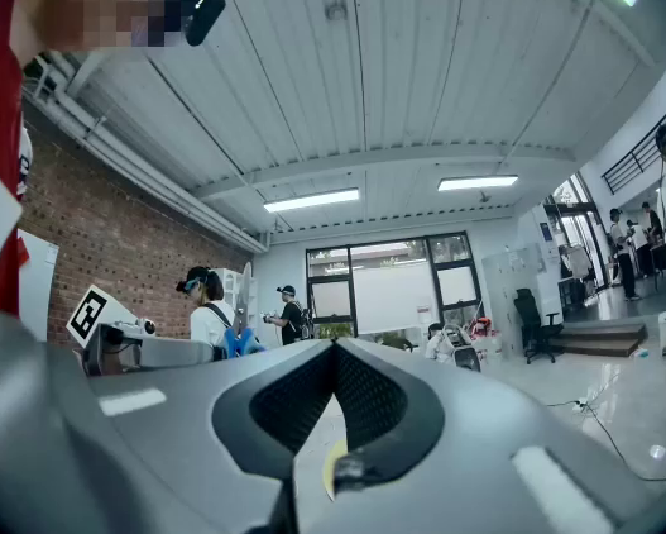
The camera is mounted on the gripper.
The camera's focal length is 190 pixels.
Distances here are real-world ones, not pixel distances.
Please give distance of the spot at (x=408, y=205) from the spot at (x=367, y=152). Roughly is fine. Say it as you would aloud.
one hundred sixty-four centimetres
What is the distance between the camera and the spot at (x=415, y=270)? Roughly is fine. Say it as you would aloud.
three hundred seventy-three centimetres
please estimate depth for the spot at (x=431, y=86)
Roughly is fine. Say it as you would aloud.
one hundred eight centimetres
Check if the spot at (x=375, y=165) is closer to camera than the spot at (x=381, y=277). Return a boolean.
true
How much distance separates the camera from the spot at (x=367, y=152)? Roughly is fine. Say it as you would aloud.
one hundred eighty-six centimetres
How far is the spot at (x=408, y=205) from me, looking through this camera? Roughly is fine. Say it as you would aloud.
three hundred sixteen centimetres
